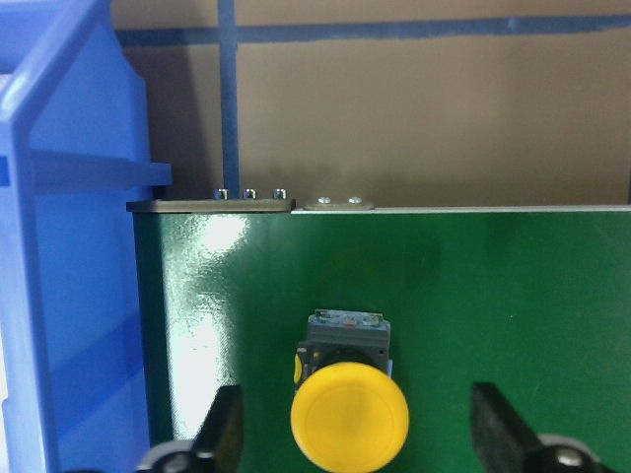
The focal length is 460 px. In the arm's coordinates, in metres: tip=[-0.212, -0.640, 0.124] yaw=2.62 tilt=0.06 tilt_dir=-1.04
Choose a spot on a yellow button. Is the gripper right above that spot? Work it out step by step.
Yellow button: pixel (349, 409)
Going straight down, the gripper lands at: (353, 398)
Error right in the image ≈ -0.002 m
Error up in the image ≈ -0.005 m
Image right, in the arm's axes = (cos(yaw), sin(yaw)) = (cos(2.62), sin(2.62)) = (-0.867, 0.498)
Image up, in the arm's axes = (-sin(yaw), cos(yaw)) = (-0.498, -0.867)
Move = error right × image right + error up × image up = -0.002 × (-0.867, 0.498) + (-0.005) × (-0.498, -0.867) = (0.004, 0.003) m
Goal = tip + move = (-0.212, -0.640) + (0.004, 0.003) = (-0.208, -0.637) m
Length of the move = √(0.004² + 0.003²) = 0.005 m
Lined up (within 0.02 m)? 0.005 < 0.02, so yes
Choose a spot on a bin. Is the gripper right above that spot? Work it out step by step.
Bin: pixel (73, 120)
Going straight down, the gripper lands at: (353, 398)
Error right in the image ≈ -0.113 m
Error up in the image ≈ 0.106 m
Image right, in the arm's axes = (cos(yaw), sin(yaw)) = (cos(2.62), sin(2.62)) = (-0.867, 0.498)
Image up, in the arm's axes = (-sin(yaw), cos(yaw)) = (-0.498, -0.867)
Move = error right × image right + error up × image up = -0.113 × (-0.867, 0.498) + 0.106 × (-0.498, -0.867) = (0.045, -0.148) m
Goal = tip + move = (-0.212, -0.640) + (0.045, -0.148) = (-0.167, -0.788) m
Length of the move = √(0.045² + (-0.148)²) = 0.155 m
Lined up (within 0.02 m)? 0.155 ≥ 0.02, so no
